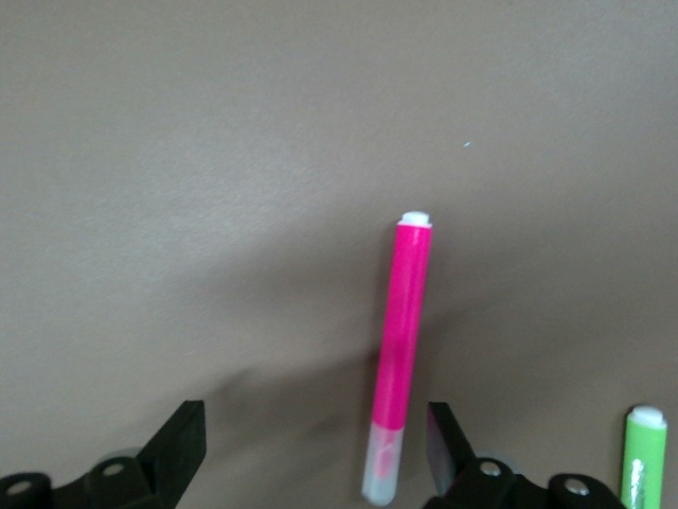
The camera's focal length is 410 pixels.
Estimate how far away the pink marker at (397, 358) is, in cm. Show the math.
Actual size ≈ 1.5 cm
Endpoints: (380, 356), (414, 360)
Apparent size = √((414 − 380)² + (360 − 356)²) = 34 px
Depth = focal length × actual size / apparent size = 410 × 1.5 / 34 = 18.1 cm
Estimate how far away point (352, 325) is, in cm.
18.9
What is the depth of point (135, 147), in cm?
17.5
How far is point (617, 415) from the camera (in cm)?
20.3
